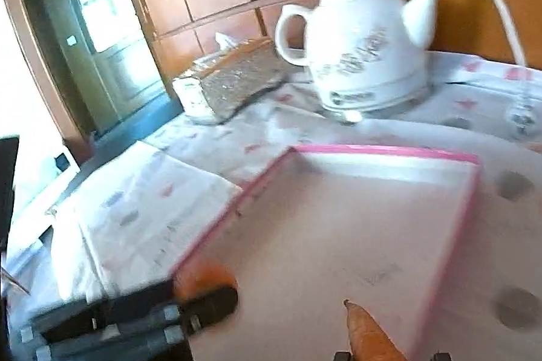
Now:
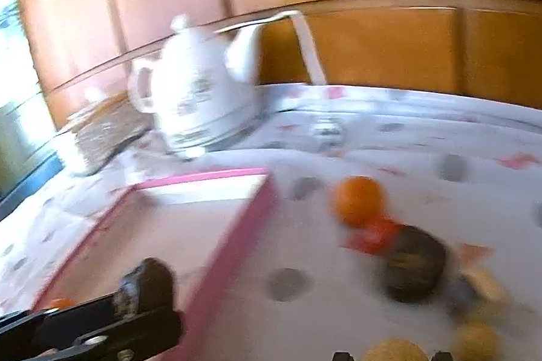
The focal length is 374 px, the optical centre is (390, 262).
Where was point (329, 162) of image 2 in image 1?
[535, 158]
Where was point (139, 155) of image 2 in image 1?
[281, 110]
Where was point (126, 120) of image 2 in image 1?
[259, 69]
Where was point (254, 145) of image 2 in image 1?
[432, 119]
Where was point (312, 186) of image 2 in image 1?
[523, 185]
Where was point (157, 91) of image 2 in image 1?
[313, 42]
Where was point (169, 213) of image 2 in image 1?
[339, 186]
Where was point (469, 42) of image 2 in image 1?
out of view
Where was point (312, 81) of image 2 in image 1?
[485, 55]
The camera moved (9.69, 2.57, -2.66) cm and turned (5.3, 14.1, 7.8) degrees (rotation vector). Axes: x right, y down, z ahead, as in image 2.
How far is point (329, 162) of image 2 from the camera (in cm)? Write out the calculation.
In image 1: (535, 158)
Lens distortion: too large to triangulate
Depth ≈ 34.7 cm
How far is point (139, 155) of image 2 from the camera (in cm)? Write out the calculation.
In image 1: (281, 110)
Lens distortion: too large to triangulate
Depth ≈ 46.7 cm
